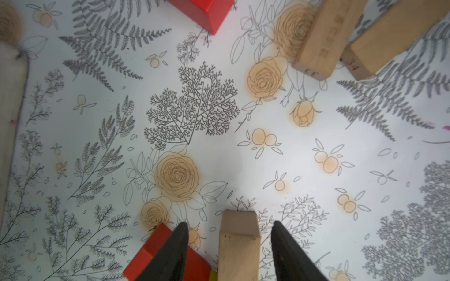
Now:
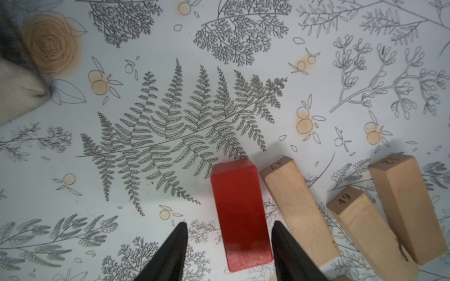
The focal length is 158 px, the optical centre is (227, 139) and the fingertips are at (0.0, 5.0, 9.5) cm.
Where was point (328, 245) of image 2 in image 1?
out of view
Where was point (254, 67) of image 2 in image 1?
out of view
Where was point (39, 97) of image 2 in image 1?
[20, 58]
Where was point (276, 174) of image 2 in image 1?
out of view
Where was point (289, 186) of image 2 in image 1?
out of view
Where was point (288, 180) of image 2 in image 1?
out of view
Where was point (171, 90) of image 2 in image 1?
out of view
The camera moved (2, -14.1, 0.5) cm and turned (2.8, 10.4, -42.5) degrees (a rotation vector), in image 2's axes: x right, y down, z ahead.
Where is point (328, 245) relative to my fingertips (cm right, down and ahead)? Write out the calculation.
Same point in image 1: out of view, so can't triangulate
Depth ≈ 11.3 cm
Right of the camera ≈ 7.3 cm
Down from the camera ≈ 7.1 cm
Offset = (right, down, depth) − fingertips = (7.3, 7.1, 11.3) − (0.0, 5.0, 9.5) = (7.3, 2.1, 1.8) cm
Is that point where the fingertips would close? no
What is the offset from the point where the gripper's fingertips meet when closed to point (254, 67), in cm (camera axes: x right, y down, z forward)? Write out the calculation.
Same point in image 1: out of view, so can't triangulate
Depth ≈ 12.0 cm
Right of the camera ≈ 2.1 cm
Down from the camera ≈ -5.1 cm
Offset = (right, down, depth) − fingertips = (2.1, -5.1, 12.0) − (0.0, 5.0, 9.5) = (2.1, -10.1, 2.5) cm
Is that point where the fingertips would close? no
